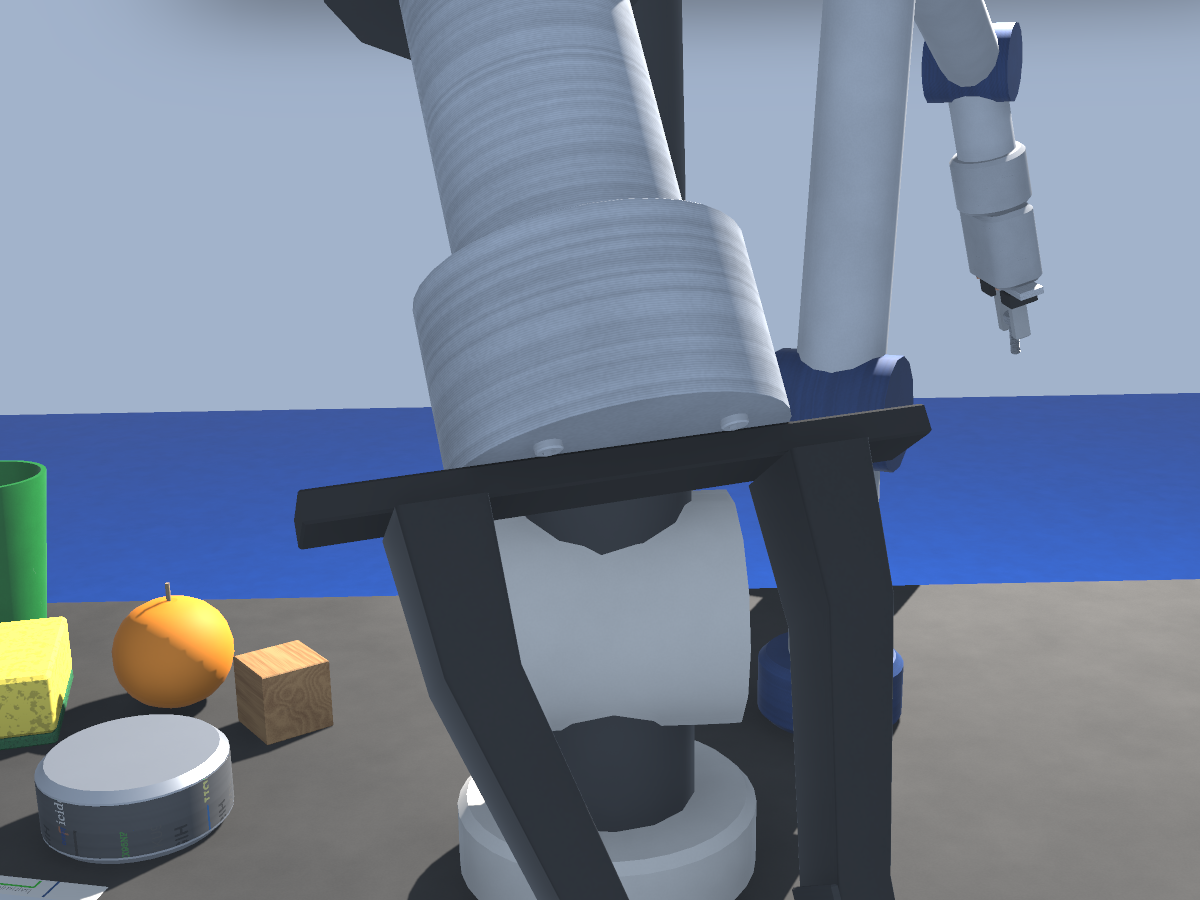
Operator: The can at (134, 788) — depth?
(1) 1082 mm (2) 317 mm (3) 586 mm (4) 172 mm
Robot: 3
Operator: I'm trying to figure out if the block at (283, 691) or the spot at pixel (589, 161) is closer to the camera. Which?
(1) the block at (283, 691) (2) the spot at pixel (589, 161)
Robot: 2
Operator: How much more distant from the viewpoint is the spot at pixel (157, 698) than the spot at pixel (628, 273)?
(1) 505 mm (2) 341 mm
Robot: 1
